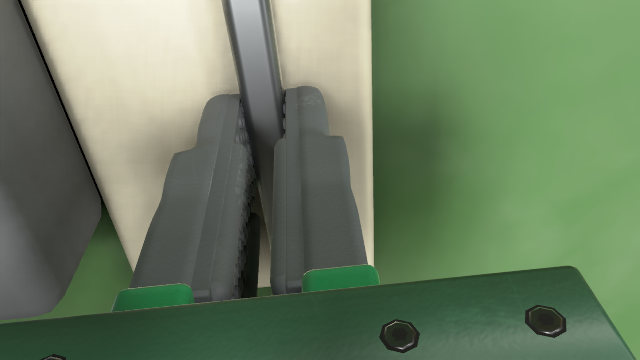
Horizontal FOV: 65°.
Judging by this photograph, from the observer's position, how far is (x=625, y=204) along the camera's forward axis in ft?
0.61

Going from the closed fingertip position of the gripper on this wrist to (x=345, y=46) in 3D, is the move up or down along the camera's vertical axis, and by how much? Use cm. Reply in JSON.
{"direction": "up", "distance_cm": 2.2}

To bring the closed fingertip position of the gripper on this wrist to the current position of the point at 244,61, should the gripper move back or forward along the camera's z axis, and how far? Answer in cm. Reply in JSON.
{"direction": "back", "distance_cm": 2.2}

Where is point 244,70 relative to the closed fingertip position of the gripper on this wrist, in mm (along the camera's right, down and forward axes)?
(-5, -14, -20)

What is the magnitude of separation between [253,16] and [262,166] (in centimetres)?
4.5

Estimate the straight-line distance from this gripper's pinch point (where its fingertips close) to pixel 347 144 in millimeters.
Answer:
24

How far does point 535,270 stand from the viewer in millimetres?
68

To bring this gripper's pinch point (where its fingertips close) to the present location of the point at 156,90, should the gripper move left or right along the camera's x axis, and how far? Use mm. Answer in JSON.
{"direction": "left", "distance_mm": 31}

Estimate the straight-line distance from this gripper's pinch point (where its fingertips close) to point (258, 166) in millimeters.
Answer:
11

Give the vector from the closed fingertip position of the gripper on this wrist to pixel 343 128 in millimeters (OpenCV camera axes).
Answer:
(22, -1, 1)

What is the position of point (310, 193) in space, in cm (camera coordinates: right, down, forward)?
(-0.2, 0.3, 10.1)

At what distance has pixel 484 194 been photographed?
0.594ft

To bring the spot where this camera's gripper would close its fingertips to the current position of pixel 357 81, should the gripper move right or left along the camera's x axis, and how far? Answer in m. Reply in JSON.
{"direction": "right", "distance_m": 0.026}

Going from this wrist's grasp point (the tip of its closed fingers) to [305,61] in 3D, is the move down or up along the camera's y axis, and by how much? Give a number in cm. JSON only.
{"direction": "up", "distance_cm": 1.8}

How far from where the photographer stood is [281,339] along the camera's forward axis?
0.06 m

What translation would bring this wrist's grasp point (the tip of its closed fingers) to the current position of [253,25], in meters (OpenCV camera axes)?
(-0.001, -0.024, -0.027)

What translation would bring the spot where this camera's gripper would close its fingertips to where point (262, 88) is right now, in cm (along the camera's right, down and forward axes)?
(0.0, -1.0, -1.7)

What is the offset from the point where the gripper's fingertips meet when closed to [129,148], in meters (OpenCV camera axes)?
(-0.043, 0.005, 0.001)
